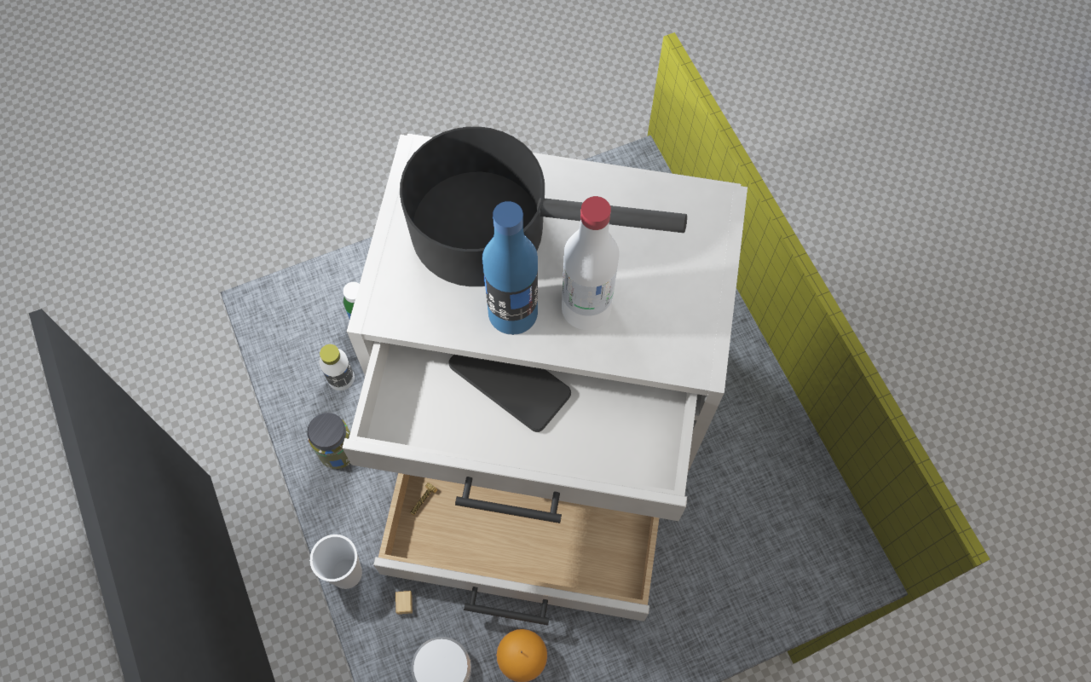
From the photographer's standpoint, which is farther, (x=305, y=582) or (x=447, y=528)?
(x=305, y=582)

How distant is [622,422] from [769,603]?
47.5cm

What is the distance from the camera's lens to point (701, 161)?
173.9 centimetres

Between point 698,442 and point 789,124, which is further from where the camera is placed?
point 789,124

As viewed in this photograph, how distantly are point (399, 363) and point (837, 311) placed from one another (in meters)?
0.625

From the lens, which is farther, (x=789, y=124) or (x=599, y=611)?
(x=789, y=124)

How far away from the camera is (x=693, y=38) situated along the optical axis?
3.018m

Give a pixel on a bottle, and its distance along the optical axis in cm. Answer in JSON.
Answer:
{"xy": [590, 268], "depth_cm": 112.5}

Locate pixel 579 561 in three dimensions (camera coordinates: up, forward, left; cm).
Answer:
(-33.3, 159.3, -5.1)

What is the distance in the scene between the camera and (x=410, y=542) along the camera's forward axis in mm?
1602

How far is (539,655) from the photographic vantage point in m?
1.500

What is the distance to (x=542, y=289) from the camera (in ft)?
4.207

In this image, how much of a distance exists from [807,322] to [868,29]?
178.3 centimetres

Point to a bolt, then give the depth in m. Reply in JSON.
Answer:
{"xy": [424, 497], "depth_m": 1.618}

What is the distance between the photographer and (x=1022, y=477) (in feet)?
8.215

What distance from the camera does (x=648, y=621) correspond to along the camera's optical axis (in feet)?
5.175

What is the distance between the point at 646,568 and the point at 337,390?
57.6cm

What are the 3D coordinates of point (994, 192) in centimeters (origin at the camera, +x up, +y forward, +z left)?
(39.8, 281.9, -120.0)

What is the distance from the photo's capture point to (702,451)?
168.4 centimetres
